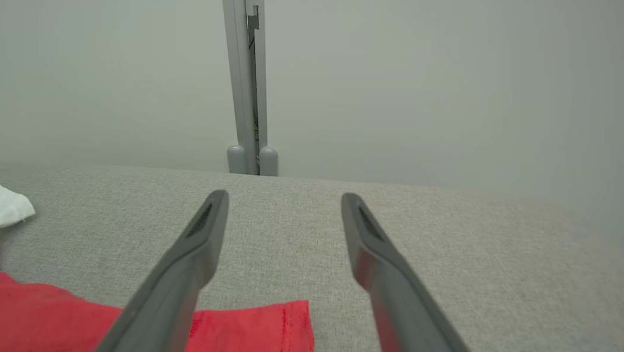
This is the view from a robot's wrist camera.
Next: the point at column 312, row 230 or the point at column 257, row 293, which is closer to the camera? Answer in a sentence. The closer one is the point at column 257, row 293.
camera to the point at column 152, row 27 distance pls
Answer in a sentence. It's roughly 18.5 in from the lens.
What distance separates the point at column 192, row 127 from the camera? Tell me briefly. Estimated at 22.7 in.
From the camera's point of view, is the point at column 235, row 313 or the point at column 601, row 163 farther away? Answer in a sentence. The farther one is the point at column 601, row 163.
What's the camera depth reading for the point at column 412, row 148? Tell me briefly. Approximately 22.8 in.
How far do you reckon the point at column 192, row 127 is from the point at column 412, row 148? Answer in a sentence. They're about 17.4 in apart.
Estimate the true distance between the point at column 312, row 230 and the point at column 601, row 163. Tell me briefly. Looks like 25.1 in.
